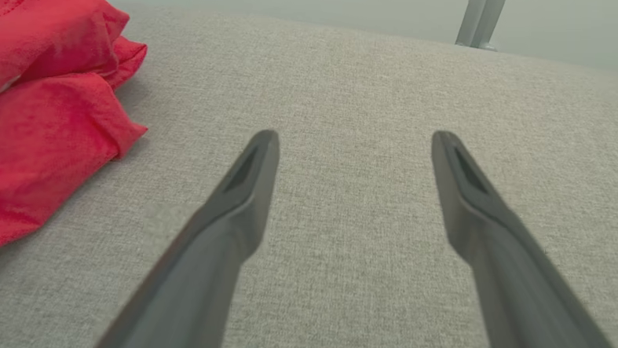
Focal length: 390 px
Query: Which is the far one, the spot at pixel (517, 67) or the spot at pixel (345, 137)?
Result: Farther: the spot at pixel (517, 67)
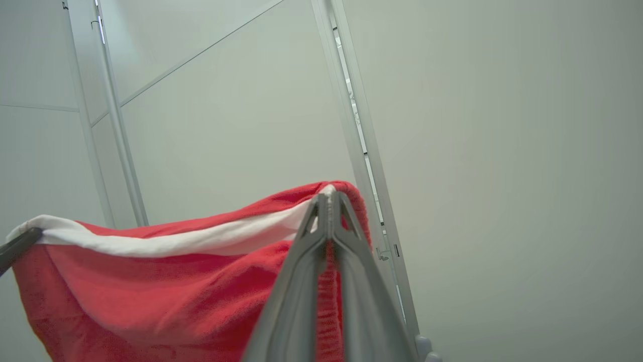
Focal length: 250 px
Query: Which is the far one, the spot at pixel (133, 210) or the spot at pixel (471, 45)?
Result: Farther: the spot at pixel (133, 210)
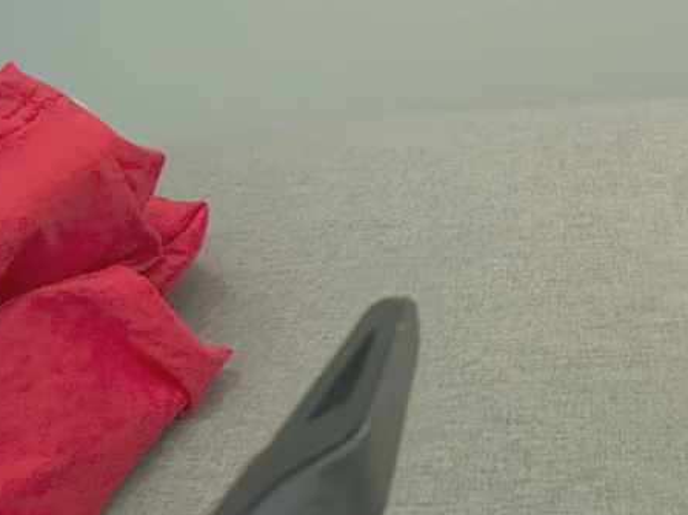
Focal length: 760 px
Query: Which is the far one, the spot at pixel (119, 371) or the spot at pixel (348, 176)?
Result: Farther: the spot at pixel (348, 176)
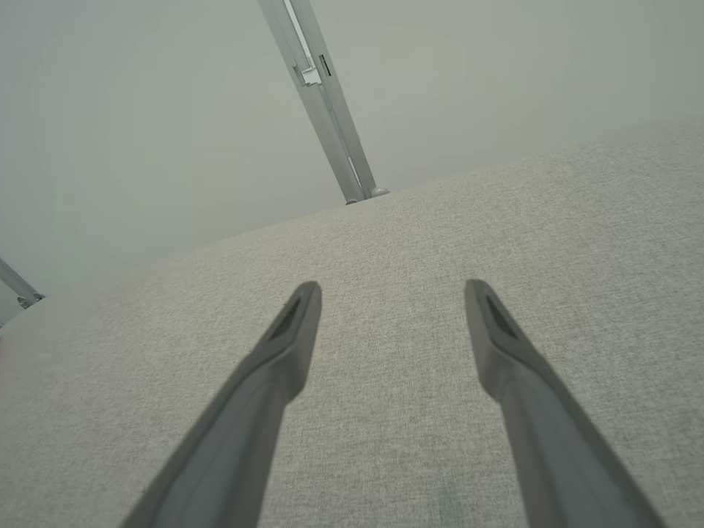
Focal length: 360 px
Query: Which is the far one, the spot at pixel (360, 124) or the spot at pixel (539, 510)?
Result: Farther: the spot at pixel (360, 124)
